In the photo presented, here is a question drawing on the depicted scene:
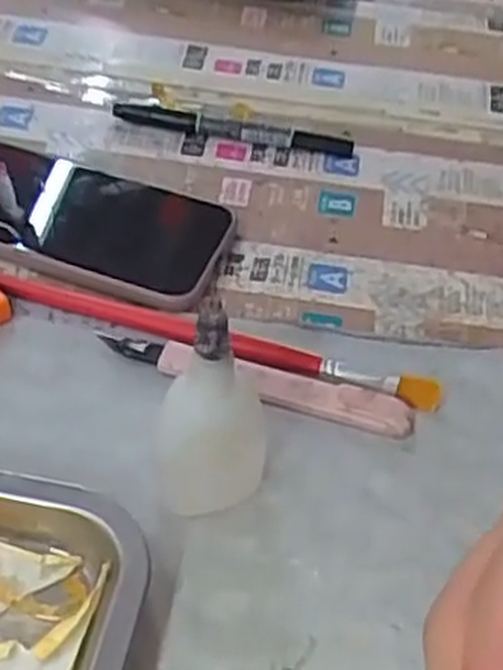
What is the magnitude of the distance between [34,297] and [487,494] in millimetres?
227

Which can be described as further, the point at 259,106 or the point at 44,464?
the point at 259,106

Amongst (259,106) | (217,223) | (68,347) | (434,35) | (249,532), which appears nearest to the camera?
(249,532)

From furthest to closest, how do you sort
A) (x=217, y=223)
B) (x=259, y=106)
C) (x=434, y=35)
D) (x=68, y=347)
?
(x=434, y=35) → (x=259, y=106) → (x=217, y=223) → (x=68, y=347)

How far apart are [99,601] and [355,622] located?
0.10 m

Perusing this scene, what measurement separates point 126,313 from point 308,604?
0.549 feet

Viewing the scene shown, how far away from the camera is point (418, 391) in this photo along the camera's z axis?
0.40 meters

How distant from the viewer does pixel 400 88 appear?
0.59 meters

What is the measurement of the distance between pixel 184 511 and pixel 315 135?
0.27 meters

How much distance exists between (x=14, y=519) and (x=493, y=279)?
0.27 m

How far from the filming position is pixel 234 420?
12.64 inches

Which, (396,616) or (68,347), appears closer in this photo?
(396,616)

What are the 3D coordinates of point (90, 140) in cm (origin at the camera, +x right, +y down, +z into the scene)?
(-9.3, -11.1, 52.6)

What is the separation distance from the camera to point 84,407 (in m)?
0.39

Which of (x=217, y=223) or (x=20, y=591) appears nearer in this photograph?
(x=20, y=591)

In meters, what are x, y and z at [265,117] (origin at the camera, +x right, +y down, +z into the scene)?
(0.008, -0.126, 0.545)

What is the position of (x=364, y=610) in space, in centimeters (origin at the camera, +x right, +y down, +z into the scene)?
(4.2, 10.3, 32.8)

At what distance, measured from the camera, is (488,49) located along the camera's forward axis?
24.44 inches

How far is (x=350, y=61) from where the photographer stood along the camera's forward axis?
0.60 m

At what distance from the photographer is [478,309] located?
1.476ft

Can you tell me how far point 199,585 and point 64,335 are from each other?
146 millimetres

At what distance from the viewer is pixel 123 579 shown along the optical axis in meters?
0.31

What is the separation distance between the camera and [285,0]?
631mm
